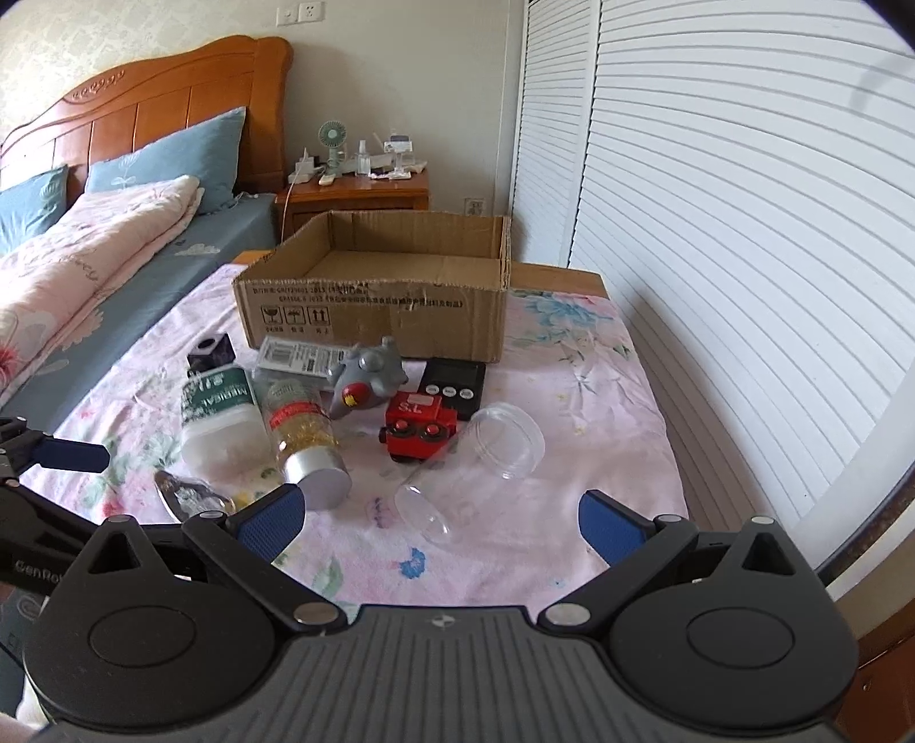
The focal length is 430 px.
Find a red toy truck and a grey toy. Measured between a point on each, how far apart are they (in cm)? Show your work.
Red toy truck: pixel (421, 427), depth ≈ 29.1 cm
Grey toy: pixel (366, 378), depth ≈ 29.0 cm
Offset in the image plane ≈ 5.0 cm
Depth offset = 29.1 - 29.0 = 0.1 cm
Straight-line distance = √(offset in the image plane² + depth offset²) = √(5.0² + 0.1²) = 5.0 cm
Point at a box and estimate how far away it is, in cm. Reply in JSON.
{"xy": [408, 256], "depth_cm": 55.9}
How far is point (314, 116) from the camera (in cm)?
129.1
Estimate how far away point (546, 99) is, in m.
1.00
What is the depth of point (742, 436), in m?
0.38
